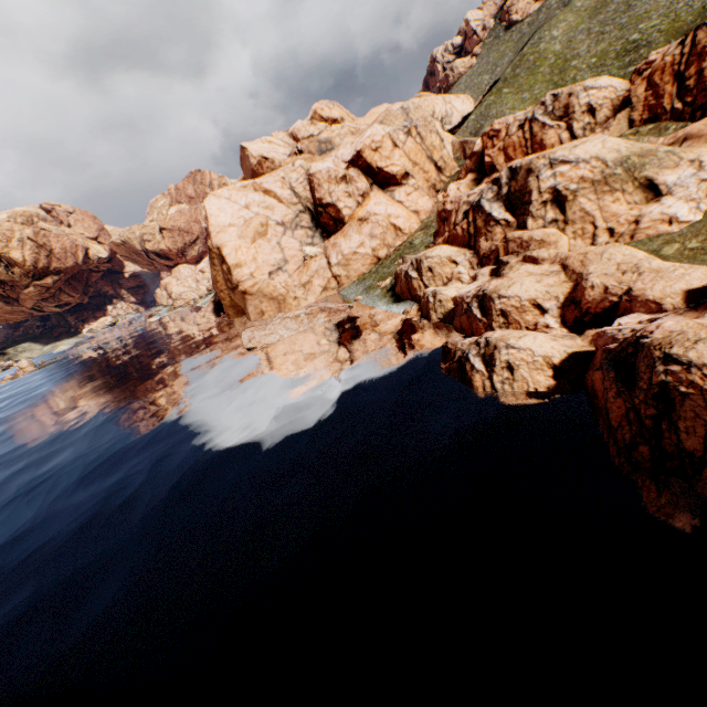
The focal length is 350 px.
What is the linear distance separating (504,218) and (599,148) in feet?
23.3

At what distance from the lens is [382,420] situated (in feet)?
61.2

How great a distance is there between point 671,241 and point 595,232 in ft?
14.0

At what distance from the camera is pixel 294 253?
2299 inches

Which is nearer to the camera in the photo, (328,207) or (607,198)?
(607,198)

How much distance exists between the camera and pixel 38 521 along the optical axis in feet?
67.2

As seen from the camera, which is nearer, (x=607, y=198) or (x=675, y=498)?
(x=675, y=498)

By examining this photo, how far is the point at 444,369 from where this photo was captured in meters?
21.1

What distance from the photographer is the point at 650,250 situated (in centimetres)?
2097

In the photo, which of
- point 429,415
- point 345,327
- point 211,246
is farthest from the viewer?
point 211,246

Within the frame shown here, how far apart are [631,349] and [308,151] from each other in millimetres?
66701

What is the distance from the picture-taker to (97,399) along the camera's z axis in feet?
134

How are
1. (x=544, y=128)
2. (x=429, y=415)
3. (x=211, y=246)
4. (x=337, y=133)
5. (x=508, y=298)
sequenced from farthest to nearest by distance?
(x=337, y=133), (x=211, y=246), (x=544, y=128), (x=508, y=298), (x=429, y=415)

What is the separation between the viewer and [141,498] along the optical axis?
1923cm

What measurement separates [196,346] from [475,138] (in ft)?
200

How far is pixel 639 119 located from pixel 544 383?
39474mm

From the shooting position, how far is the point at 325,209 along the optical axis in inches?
2297

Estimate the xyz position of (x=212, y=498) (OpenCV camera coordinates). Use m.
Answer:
(-6.88, 7.10, 17.27)

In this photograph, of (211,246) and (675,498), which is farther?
(211,246)

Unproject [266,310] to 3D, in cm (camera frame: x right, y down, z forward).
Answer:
(-1267, -621, 5166)

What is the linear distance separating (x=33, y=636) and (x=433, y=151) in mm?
70123

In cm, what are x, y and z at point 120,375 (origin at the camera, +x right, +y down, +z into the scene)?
(-3207, 297, 4875)

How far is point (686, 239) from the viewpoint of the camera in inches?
786
